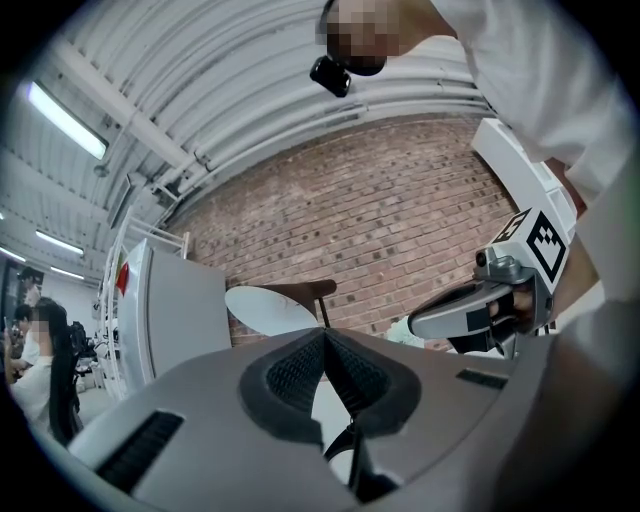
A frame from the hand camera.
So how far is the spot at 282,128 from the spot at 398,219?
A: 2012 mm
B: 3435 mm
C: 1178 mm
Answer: C
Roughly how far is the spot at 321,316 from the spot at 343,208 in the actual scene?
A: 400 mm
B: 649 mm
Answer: B
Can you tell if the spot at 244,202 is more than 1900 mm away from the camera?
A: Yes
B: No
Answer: B
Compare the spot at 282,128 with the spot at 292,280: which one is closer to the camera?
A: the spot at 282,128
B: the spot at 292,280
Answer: B
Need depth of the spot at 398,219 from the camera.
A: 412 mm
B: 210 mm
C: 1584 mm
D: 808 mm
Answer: D
